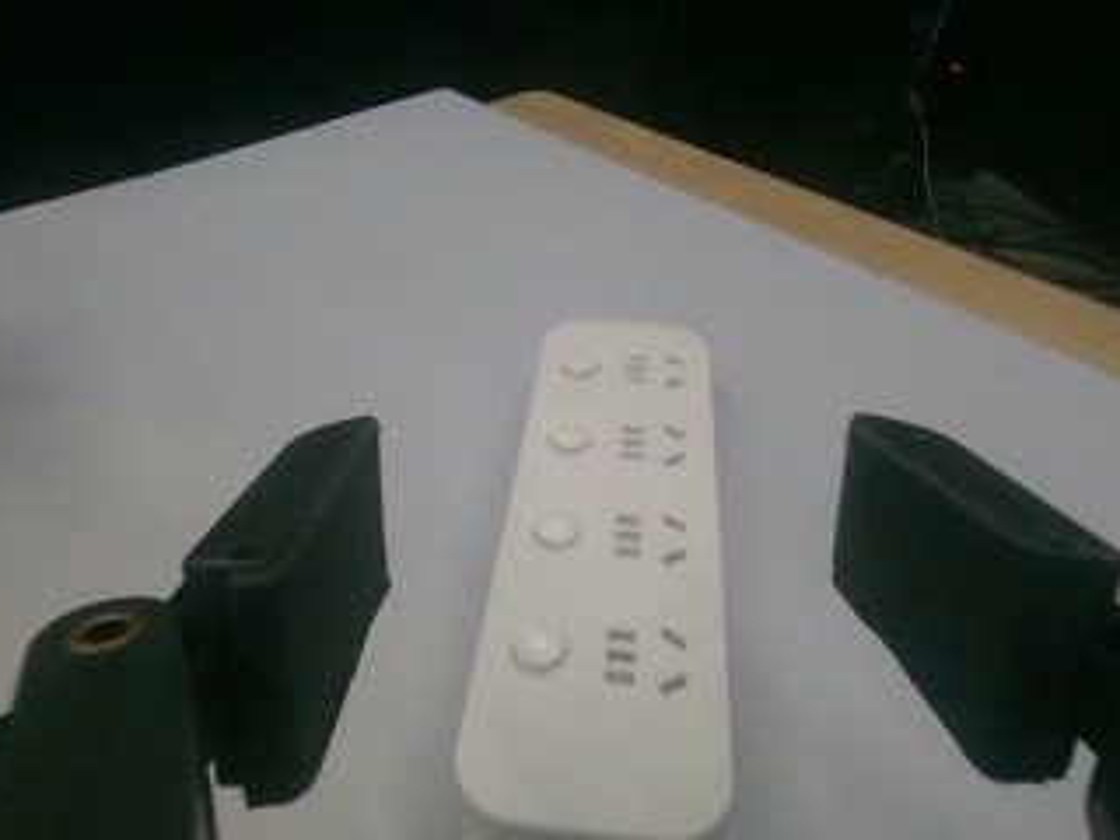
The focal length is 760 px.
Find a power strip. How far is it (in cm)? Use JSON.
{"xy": [596, 743], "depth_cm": 18.4}
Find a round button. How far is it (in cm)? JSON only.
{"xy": [554, 530], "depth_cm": 23.5}
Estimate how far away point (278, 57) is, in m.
0.617
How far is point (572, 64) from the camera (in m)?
0.937
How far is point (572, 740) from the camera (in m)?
0.185
